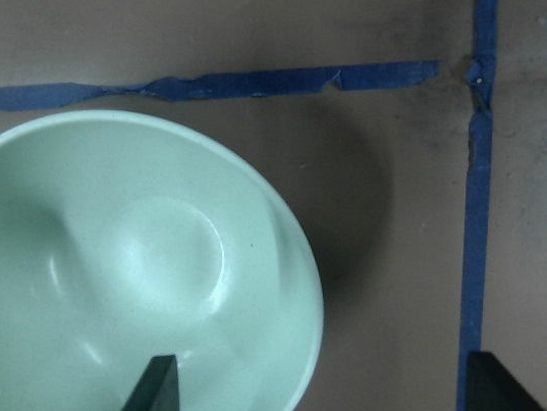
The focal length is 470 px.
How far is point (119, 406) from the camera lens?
0.20 m

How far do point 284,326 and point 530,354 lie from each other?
12.4cm

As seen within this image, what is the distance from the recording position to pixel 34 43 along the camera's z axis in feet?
0.61

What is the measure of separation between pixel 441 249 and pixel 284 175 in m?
0.08

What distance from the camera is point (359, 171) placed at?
19.6cm

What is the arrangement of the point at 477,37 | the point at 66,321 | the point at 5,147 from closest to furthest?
the point at 5,147 < the point at 477,37 < the point at 66,321

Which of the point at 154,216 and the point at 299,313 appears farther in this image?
the point at 154,216

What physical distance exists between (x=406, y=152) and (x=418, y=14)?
0.176 ft

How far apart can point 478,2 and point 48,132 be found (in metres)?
0.16

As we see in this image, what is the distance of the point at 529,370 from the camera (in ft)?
0.72

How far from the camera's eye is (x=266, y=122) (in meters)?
0.19

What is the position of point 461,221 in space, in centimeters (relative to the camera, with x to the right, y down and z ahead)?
(8.1, 0.7, 20.0)

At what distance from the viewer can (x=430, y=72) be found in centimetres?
18.3

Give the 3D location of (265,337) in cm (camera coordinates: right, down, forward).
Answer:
(-0.3, 5.2, 19.0)

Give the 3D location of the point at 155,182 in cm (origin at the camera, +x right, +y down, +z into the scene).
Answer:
(-4.7, -0.9, 19.0)

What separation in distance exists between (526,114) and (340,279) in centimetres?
10.3

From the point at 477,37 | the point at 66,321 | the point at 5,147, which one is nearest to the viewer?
the point at 5,147

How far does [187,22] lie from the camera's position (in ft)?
0.60

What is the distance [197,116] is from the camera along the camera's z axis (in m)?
0.19

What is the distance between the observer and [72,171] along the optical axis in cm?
18.1

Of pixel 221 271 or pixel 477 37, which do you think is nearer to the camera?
pixel 477 37

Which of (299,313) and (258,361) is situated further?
(258,361)

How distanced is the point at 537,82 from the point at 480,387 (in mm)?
121
